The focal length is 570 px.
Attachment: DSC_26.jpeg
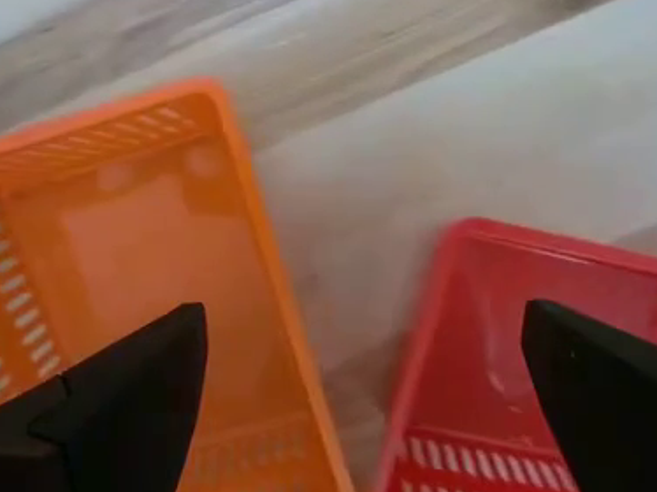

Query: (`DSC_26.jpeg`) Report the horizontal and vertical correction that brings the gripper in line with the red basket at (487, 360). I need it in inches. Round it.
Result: Right 3 inches; down 3 inches.
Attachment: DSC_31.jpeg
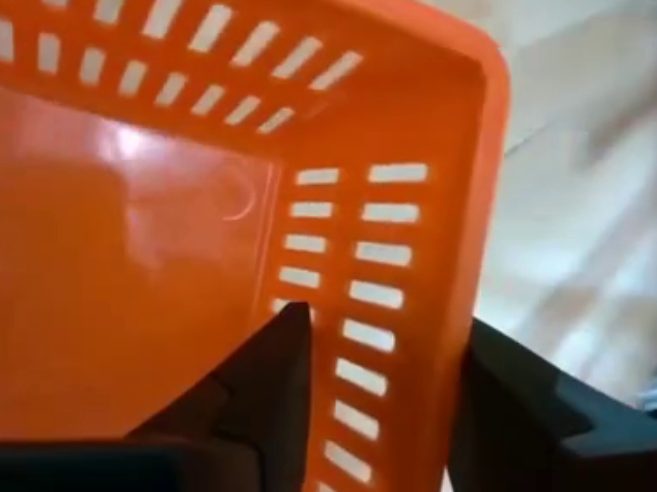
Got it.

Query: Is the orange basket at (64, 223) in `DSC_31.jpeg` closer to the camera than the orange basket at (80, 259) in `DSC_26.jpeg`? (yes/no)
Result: Yes.
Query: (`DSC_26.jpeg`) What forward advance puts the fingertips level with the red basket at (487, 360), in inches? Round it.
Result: 5 inches.
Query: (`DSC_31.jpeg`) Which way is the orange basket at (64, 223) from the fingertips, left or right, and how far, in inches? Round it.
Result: Left 3 inches.
